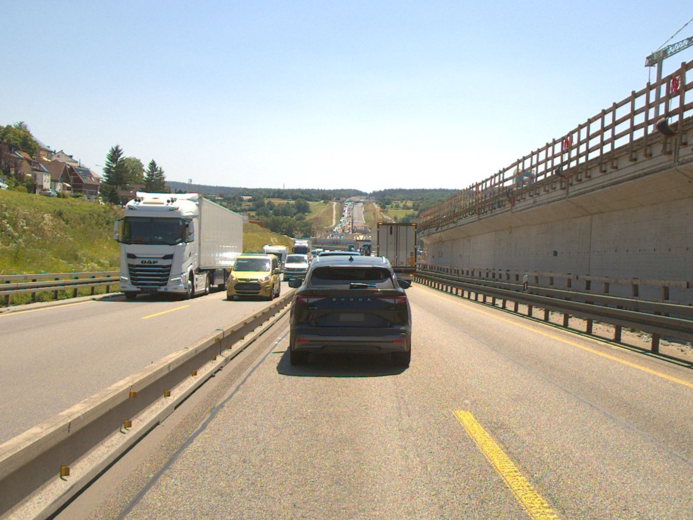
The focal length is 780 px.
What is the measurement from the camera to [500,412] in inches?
314

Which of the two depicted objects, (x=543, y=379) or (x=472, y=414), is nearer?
(x=472, y=414)

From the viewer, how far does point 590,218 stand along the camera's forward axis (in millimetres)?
29932

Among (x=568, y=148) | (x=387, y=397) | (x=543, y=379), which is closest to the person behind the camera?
(x=387, y=397)

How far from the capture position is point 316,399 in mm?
8670

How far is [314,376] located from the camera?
34.1 feet

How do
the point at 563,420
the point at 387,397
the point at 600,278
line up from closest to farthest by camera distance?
the point at 563,420
the point at 387,397
the point at 600,278

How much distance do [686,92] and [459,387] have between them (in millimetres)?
13343

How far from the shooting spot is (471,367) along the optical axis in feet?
37.5

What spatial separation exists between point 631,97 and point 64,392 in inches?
745

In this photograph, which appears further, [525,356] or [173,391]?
[525,356]

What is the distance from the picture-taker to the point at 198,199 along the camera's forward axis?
32137 millimetres

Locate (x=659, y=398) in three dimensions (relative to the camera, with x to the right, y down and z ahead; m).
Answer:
(3.65, 1.53, 8.97)

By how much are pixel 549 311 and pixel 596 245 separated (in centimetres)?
766

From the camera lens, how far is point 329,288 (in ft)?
35.1

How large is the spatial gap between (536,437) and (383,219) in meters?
45.0

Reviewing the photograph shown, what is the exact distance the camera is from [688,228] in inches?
840

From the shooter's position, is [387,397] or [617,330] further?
[617,330]

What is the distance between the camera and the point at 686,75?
19.3 meters

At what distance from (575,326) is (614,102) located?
317 inches

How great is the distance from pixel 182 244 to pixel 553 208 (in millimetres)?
15395

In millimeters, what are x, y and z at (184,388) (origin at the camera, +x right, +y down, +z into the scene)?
(-1783, 1345, 8598)

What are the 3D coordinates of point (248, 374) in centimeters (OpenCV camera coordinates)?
(-133, 149, 1069)
